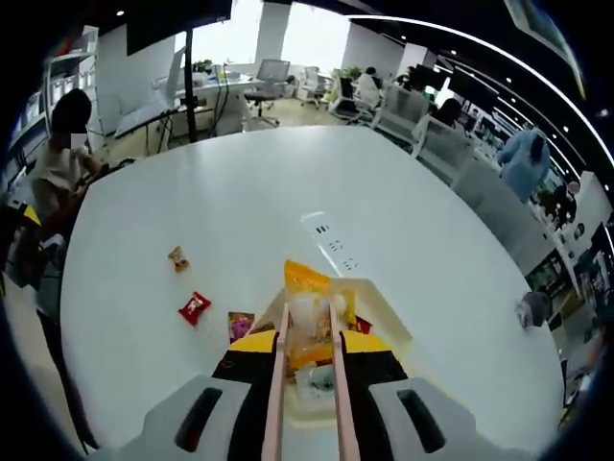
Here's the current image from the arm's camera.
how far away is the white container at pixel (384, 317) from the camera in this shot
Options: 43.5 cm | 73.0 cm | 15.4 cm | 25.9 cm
25.9 cm
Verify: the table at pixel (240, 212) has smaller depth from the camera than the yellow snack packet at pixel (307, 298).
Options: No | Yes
No
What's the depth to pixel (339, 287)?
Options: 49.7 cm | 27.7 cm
27.7 cm
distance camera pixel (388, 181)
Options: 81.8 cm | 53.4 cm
53.4 cm
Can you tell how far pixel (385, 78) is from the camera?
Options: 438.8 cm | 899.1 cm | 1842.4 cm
438.8 cm
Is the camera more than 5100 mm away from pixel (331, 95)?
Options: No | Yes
No
